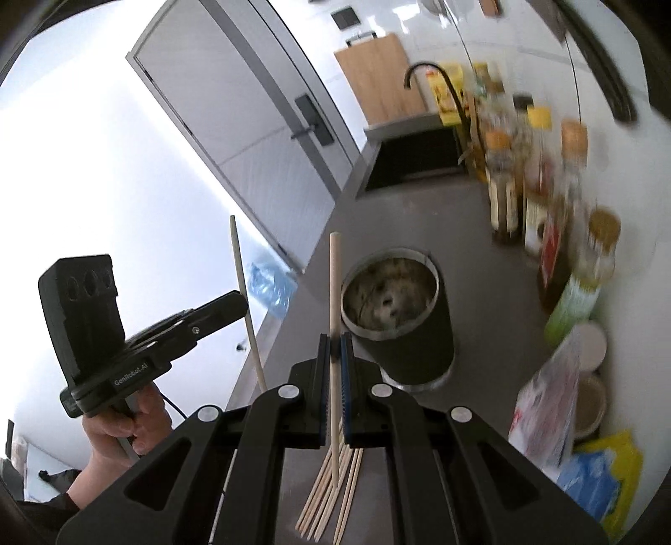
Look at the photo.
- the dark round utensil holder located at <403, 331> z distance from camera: 20.7 centimeters
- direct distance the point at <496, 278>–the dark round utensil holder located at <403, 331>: 26.0 centimeters
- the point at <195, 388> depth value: 136.0 centimeters
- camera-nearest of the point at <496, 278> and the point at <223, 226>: the point at <496, 278>
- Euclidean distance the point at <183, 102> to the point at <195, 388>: 172.7 centimeters
